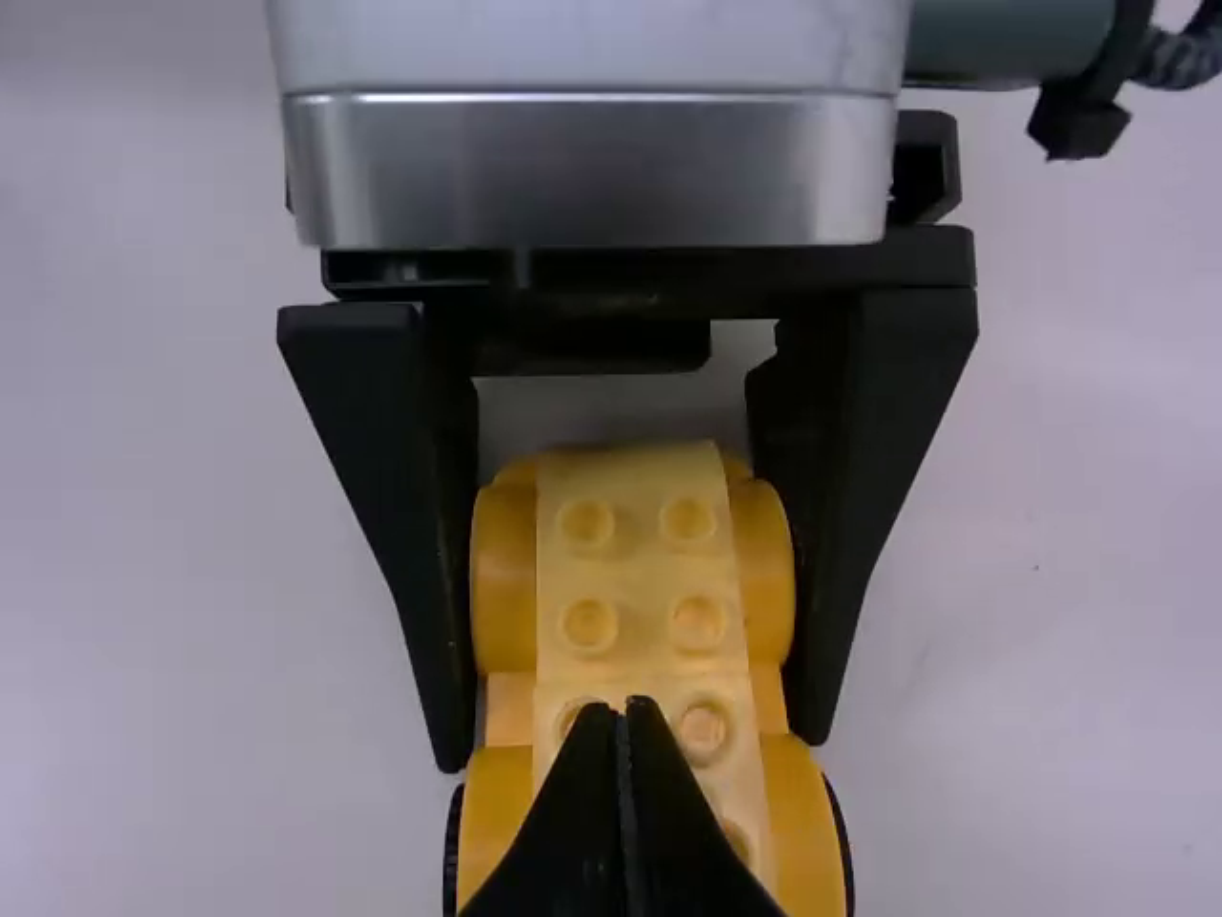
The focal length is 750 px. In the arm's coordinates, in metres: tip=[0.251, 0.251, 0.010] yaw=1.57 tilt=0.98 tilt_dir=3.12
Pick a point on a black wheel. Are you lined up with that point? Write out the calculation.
Black wheel: pixel (455, 801)
Going straight down, the gripper lands at: (610, 791)
Error right in the image ≈ -0.025 m
Error up in the image ≈ -0.004 m
Image right, in the arm's axes = (cos(yaw), sin(yaw)) = (cos(1.57), sin(1.57)) = (0.001, 1.000)
Image up, in the arm's axes = (-sin(yaw), cos(yaw)) = (-1.000, 0.001)
Move = error right × image right + error up × image up = -0.025 × (0.001, 1.000) + (-0.004) × (-1.000, 0.001) = (0.004, -0.025) m
New position = tip + move = (0.251, 0.251) + (0.004, -0.025) = (0.255, 0.226) m
Length of the move = √(0.004² + (-0.025)²) = 0.025 m
Lined up (within 0.02 m)? 0.025 ≥ 0.02, so no
